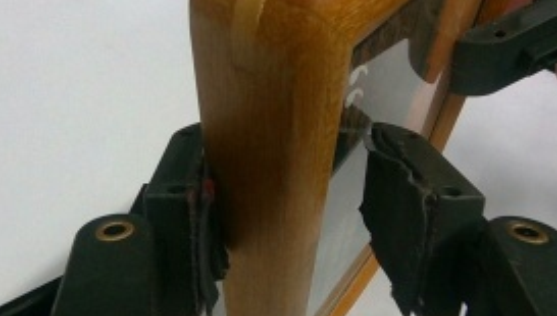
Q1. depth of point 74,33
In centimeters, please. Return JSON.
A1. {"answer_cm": 31}

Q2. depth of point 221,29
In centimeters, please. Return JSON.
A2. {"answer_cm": 6}

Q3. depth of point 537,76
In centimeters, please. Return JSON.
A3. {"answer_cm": 43}

